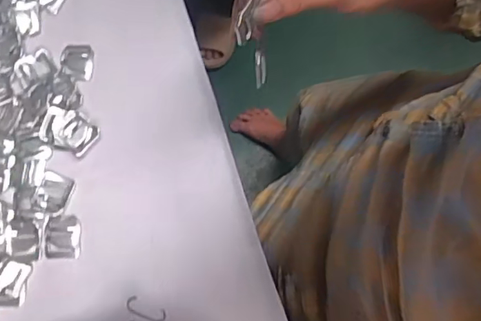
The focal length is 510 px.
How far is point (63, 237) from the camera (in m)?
0.441
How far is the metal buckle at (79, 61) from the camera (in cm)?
48.8
